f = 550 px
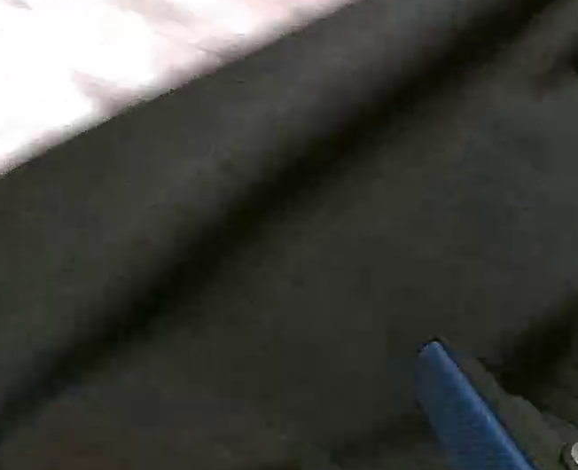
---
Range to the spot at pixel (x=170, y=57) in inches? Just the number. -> 7.6
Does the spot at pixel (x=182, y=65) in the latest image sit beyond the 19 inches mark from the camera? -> No
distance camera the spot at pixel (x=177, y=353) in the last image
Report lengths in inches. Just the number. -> 6.1
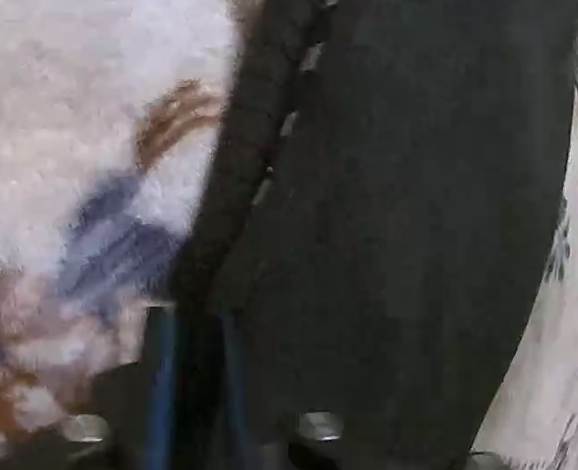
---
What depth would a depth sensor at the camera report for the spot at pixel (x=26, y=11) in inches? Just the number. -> 3.6
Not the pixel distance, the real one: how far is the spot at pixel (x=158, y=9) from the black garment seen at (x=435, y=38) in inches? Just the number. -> 4.1
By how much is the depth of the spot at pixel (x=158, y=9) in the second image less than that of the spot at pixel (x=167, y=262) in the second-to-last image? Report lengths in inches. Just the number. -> 1.7
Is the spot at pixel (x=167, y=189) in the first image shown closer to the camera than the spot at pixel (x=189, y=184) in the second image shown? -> No
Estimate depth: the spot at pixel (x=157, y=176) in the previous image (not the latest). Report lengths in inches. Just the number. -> 6.4
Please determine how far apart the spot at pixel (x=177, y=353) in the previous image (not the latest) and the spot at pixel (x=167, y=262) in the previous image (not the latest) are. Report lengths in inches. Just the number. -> 1.1
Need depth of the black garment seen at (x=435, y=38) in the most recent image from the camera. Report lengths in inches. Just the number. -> 7.0
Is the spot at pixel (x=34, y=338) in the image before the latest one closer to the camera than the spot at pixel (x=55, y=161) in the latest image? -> No
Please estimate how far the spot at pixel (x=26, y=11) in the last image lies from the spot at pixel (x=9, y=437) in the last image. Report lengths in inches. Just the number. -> 3.6
